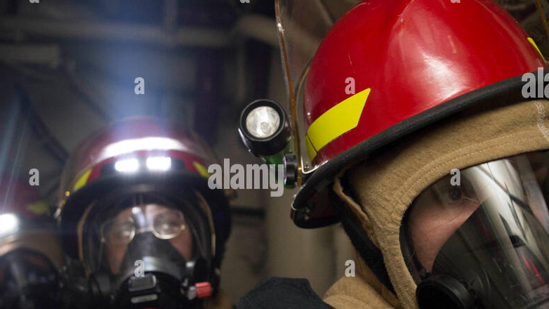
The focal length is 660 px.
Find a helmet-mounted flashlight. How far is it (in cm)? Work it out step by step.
Position in the image: (269, 135)
Endpoints: (251, 102), (293, 184)
Apparent size = sqrt((293 - 251)^2 + (184 - 102)^2) = 92 px
Physical size: about 10.3 cm
Distance = focal length * physical size / apparent size = 660 * 10.3 / 92 = 73.9 cm
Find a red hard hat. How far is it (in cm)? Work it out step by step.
Position in the image: (403, 74)
Endpoints: (293, 202), (495, 5)
Apparent size = sqrt((495 - 293)^2 + (202 - 5)^2) = 282 px
Physical size: about 28.2 cm
Distance = focal length * physical size / apparent size = 660 * 28.2 / 282 = 66.0 cm
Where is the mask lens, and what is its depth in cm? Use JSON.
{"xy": [500, 230], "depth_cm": 58.9}
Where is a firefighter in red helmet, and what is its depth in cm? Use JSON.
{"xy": [427, 229], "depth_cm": 62.4}
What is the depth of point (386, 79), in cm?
64.7
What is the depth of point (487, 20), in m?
0.67
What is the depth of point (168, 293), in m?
1.06
